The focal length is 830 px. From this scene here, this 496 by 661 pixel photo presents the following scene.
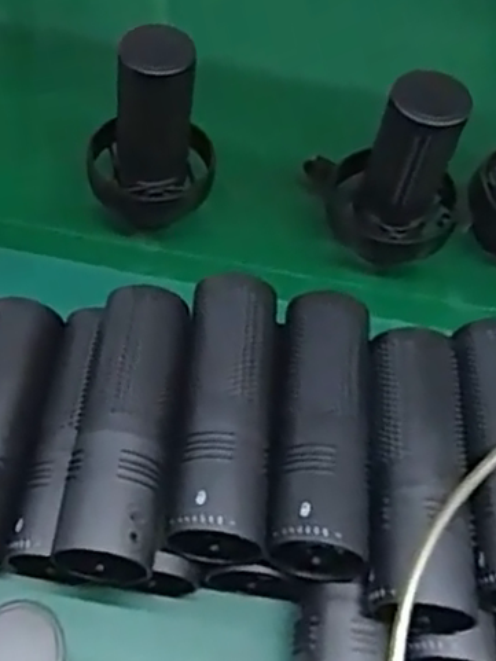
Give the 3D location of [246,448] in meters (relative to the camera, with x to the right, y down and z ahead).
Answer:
(-0.002, 0.063, 0.471)

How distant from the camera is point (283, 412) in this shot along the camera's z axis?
487mm

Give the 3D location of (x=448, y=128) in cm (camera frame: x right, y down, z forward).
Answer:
(13.4, -13.7, 56.0)

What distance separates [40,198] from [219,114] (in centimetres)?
18.9

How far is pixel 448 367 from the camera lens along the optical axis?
531mm

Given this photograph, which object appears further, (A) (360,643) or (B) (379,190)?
(B) (379,190)

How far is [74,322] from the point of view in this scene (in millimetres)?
549

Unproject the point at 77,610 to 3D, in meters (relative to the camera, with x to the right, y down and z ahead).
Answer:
(-0.103, 0.164, 0.511)

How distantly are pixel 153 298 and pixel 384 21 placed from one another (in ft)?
3.897

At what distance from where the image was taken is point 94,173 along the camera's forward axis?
0.656 meters

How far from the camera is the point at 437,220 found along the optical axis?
2.104 feet

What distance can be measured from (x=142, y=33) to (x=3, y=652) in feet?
1.292

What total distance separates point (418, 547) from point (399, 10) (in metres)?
1.275

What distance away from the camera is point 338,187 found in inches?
26.82

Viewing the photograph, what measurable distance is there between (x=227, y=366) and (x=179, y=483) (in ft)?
0.243

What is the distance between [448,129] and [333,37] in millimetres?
1085

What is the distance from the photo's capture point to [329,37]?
5.109 ft

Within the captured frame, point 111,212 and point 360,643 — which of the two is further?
point 111,212

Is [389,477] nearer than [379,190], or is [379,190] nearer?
[389,477]

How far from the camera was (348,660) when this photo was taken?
0.474 m

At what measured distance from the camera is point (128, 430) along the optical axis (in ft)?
1.527
